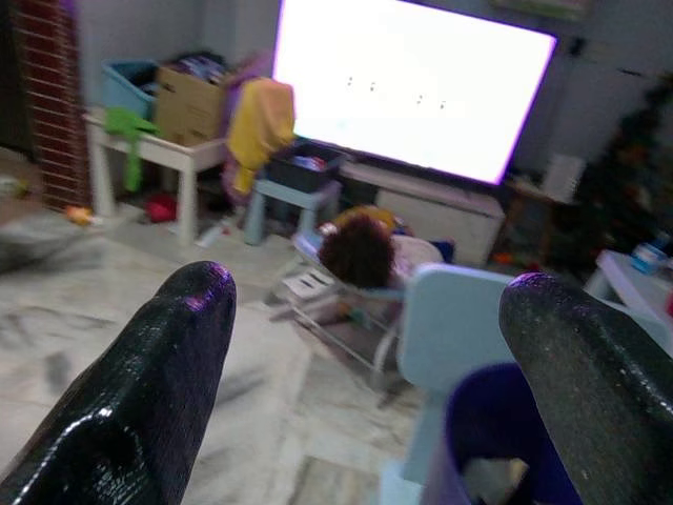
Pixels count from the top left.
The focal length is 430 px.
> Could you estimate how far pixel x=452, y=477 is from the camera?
Around 316 millimeters
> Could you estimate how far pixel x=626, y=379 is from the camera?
Around 64 millimeters
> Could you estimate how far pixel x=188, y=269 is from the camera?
Around 94 millimeters
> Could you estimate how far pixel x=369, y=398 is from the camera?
Around 1068 millimeters
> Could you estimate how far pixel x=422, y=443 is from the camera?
Around 699 millimeters
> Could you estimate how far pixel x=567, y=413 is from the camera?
Around 77 millimeters
